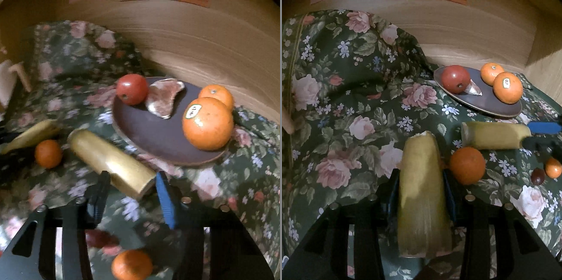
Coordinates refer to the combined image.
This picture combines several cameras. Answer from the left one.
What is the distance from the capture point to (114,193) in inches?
5.18

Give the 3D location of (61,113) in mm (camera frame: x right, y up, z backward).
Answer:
(-144, 51, -210)

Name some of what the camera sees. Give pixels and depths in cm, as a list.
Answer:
- small orange (48,153): 12.8 cm
- plate (157,137): 17.4 cm

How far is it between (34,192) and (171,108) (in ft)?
0.76

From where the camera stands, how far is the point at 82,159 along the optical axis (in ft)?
0.47

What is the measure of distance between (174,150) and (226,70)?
227 mm

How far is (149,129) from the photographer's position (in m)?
0.18

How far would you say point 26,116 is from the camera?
19.4 cm

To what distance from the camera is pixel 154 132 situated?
0.592ft

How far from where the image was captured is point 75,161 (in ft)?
0.50

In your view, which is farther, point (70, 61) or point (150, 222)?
point (70, 61)

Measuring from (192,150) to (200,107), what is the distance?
5.5 cm

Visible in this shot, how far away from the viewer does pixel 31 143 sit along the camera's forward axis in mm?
135

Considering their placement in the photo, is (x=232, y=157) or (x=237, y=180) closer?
(x=237, y=180)

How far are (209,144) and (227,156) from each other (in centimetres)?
6.1

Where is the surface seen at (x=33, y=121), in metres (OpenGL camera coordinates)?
(-0.198, 0.037, -0.189)

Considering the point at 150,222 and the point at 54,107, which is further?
the point at 54,107

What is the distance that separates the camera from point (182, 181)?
14.0 centimetres
